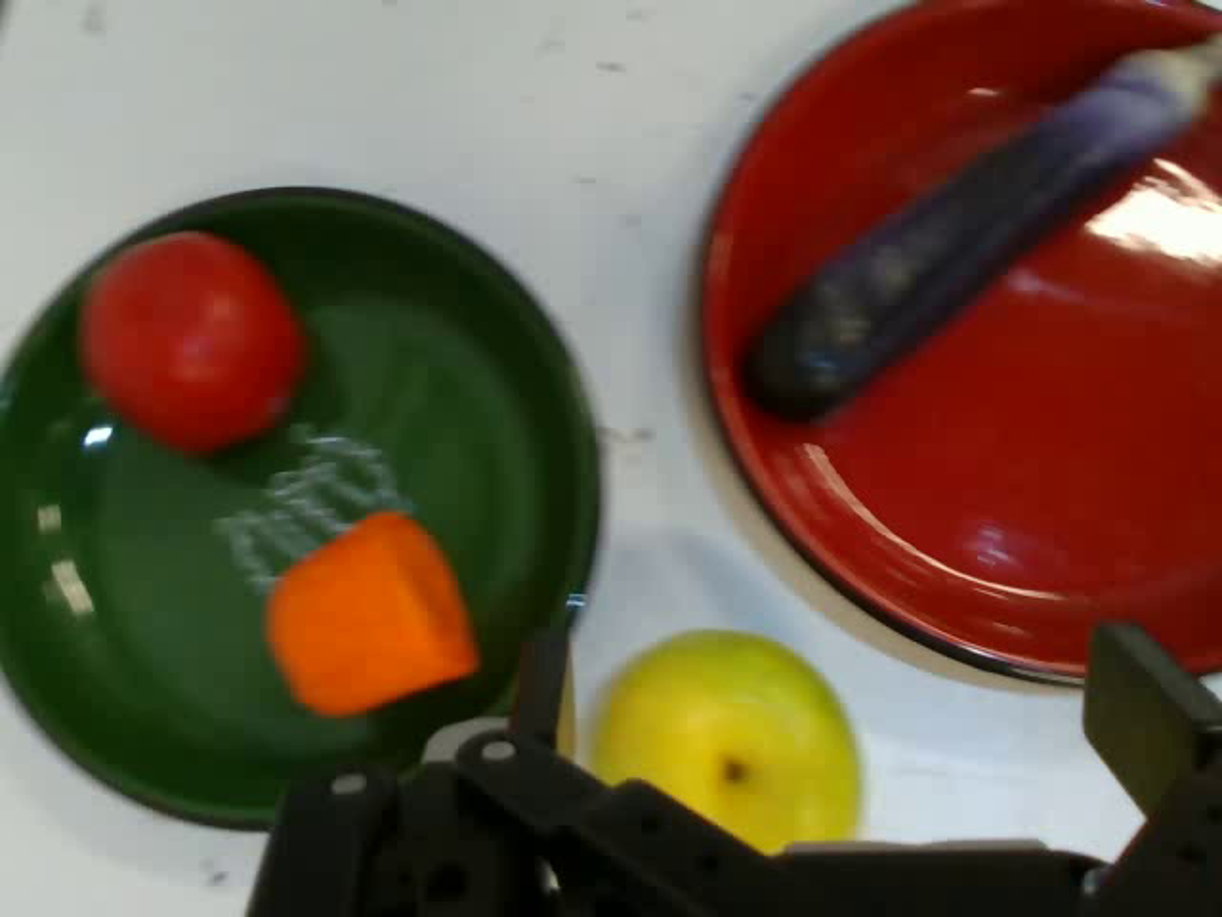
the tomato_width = 0.069 m.
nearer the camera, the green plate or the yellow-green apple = The yellow-green apple.
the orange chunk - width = 0.065 m.
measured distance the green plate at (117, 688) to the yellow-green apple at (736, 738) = 0.216 m.
